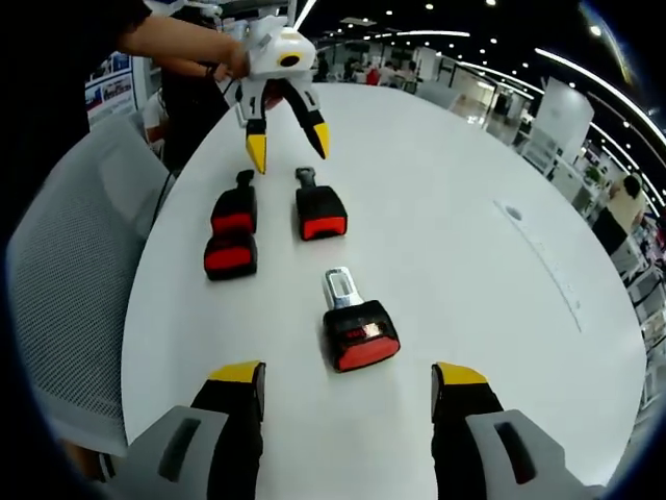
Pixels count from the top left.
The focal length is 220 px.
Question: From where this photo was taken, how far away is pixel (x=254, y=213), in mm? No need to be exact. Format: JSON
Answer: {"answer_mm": 232}

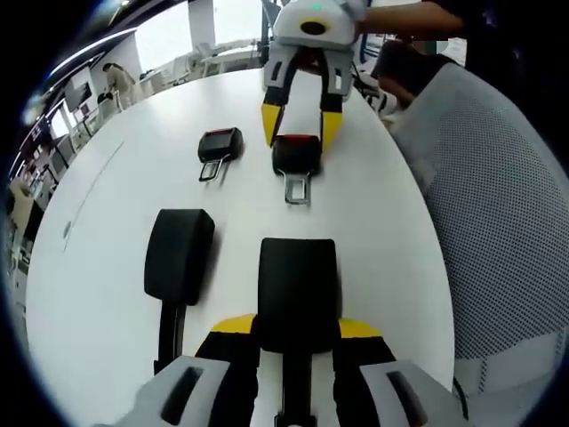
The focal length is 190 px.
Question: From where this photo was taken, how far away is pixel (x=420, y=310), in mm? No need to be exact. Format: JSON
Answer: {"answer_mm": 127}

